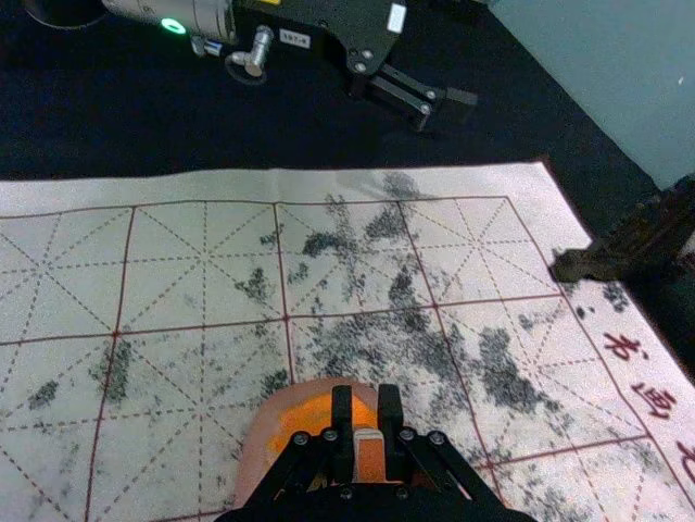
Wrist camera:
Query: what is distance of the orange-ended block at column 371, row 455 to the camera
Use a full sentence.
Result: The range from the camera to the orange-ended block at column 371, row 455 is 13.4cm.
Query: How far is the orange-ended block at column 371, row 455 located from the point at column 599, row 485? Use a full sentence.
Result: distance from the orange-ended block at column 371, row 455 to the point at column 599, row 485 is roughly 16.3cm
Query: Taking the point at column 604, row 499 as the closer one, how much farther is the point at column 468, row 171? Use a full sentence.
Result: The front-to-back separation from the point at column 604, row 499 back to the point at column 468, row 171 is 15.7cm.
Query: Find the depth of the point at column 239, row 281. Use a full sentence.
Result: The depth at the point at column 239, row 281 is 27.6cm.
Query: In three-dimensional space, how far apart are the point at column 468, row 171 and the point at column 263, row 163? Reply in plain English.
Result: Straight-line distance, the point at column 468, row 171 to the point at column 263, row 163: 17.7cm.
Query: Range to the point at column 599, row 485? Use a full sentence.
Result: The depth at the point at column 599, row 485 is 22.2cm.
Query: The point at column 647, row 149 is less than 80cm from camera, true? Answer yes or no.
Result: yes
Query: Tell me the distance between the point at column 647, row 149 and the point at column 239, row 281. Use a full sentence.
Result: The 3D distance between the point at column 647, row 149 and the point at column 239, row 281 comes to 39.4cm.
